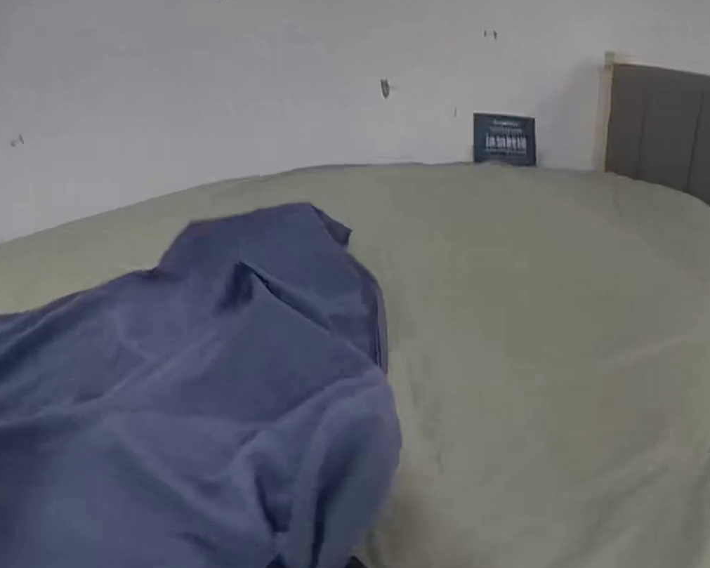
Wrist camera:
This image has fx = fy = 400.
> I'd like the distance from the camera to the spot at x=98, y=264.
Roughly 489 millimeters.
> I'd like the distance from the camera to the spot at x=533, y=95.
Roughly 947 millimeters.
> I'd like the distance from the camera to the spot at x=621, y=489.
Roughly 162 millimeters.
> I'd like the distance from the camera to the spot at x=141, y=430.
Roughly 190 millimeters.
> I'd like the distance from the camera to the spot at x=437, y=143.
Roughly 990 millimeters.
